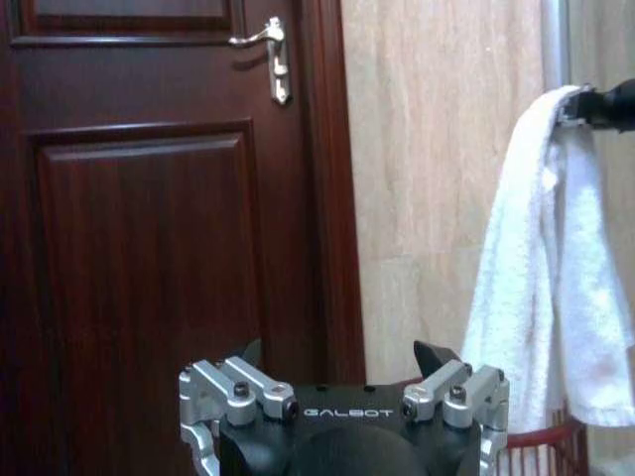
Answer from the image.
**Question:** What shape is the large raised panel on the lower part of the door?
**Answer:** The panel is rectangular.

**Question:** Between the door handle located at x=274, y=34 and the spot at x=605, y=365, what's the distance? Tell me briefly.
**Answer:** Around 0.744 meters.

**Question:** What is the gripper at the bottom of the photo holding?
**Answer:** The gripper at the bottom isn't holding anything.

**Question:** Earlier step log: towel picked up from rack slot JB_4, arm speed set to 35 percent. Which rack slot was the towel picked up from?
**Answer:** Slot JB_4

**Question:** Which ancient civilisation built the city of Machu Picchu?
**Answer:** The Inca

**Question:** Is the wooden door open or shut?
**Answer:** The door looks shut.

